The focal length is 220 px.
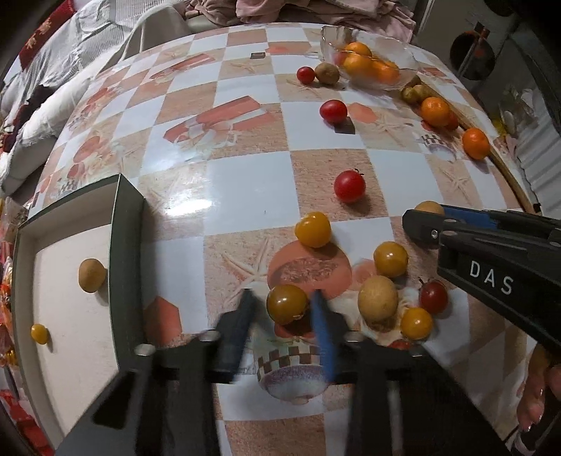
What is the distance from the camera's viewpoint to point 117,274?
0.103 meters

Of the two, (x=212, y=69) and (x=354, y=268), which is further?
(x=212, y=69)

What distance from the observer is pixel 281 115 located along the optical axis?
0.173 meters

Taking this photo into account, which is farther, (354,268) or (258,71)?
(258,71)

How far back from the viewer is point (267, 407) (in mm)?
106

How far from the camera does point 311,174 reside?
6.06 inches

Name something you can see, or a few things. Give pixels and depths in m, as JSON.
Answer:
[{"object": "table", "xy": [245, 182], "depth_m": 0.151}, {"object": "dark red tomato", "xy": [433, 297], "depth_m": 0.110}, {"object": "yellow tomato", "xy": [286, 303], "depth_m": 0.108}, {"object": "box", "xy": [126, 246], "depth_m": 0.118}, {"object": "pale longan", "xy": [378, 298], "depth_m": 0.107}]

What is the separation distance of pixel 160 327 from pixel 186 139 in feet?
0.507

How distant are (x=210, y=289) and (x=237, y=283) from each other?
0.061ft

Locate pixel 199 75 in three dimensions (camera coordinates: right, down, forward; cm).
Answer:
(-10.5, -20.8, 20.1)

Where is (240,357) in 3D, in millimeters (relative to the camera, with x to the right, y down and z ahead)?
(-16, 44, 72)

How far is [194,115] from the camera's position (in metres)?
0.174

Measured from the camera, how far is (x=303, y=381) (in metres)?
0.112

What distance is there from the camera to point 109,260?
0.318ft

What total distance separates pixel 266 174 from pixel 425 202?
11.8 cm

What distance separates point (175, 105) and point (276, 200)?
0.549 feet

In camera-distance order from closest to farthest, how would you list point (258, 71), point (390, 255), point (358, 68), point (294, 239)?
point (390, 255) → point (294, 239) → point (358, 68) → point (258, 71)

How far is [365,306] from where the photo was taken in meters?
0.112
